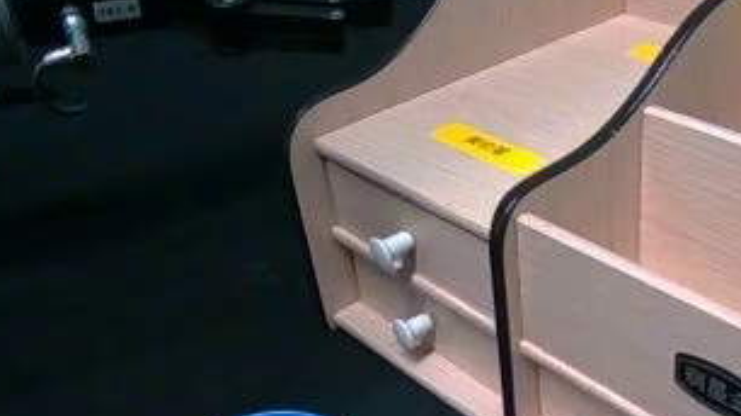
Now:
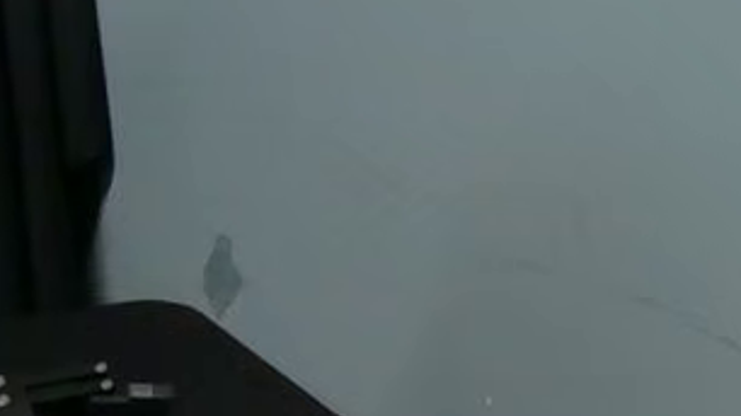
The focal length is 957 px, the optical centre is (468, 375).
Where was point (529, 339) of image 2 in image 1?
out of view
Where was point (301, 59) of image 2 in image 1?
out of view
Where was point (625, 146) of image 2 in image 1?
out of view
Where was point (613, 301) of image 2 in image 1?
out of view
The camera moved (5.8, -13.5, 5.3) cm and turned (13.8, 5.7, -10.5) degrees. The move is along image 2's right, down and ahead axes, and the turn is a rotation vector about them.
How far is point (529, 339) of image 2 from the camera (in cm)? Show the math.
Same point in image 1: out of view, so can't triangulate
Depth by eye: about 55.4 cm
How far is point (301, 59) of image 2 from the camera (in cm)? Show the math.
Same point in image 1: out of view, so can't triangulate
Depth by eye: about 66.6 cm
